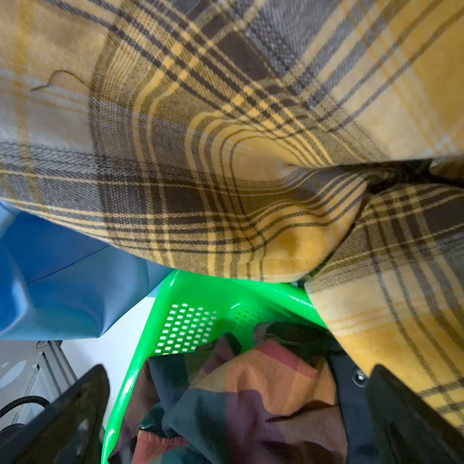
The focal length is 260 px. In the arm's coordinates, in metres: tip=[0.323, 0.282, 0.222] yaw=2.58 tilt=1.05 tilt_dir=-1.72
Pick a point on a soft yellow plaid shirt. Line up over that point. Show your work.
Soft yellow plaid shirt: at (264, 141)
Where the gripper would land: (341, 373)
Error right in the image ≈ 0.001 m
Error up in the image ≈ 0.127 m
Image right, in the arm's axes = (cos(yaw), sin(yaw)) = (cos(2.58), sin(2.58)) = (-0.846, 0.533)
Image up, in the arm's axes = (-sin(yaw), cos(yaw)) = (-0.533, -0.846)
Move = error right · image right + error up · image up = 0.001 · (-0.846, 0.533) + 0.127 · (-0.533, -0.846) = (-0.069, -0.107) m
Goal = tip + move = (0.323, 0.282) + (-0.069, -0.107) = (0.254, 0.175) m
Length of the move = √((-0.069)² + (-0.107)²) = 0.127 m
Lined up before the move (within 0.02 m)? 0.127 ≥ 0.02, so no
